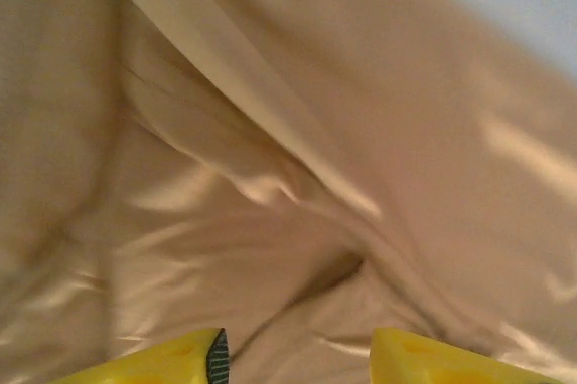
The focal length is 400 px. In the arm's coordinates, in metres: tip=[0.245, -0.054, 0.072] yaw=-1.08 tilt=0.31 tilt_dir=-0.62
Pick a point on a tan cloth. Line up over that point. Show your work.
Tan cloth: at (294, 155)
Where the gripper would land: (255, 253)
Offset right in the image ~ 0.014 m
Offset up in the image ~ 0.035 m
Image right, in the arm's axes = (cos(yaw), sin(yaw)) = (cos(-1.08), sin(-1.08)) = (0.471, -0.882)
Image up, in the arm's axes = (-sin(yaw), cos(yaw)) = (0.882, 0.471)
Move = offset right * image right + offset up * image up = 0.014 * (0.471, -0.882) + 0.035 * (0.882, 0.471) = (0.037, 0.004) m
Target = tip + move = (0.245, -0.054) + (0.037, 0.004) = (0.282, -0.050) m
Distance to move = sqrt(0.037**2 + 0.004**2) = 0.037 m
Lined up already (within 0.02 m)? 0.037 >= 0.02, so no
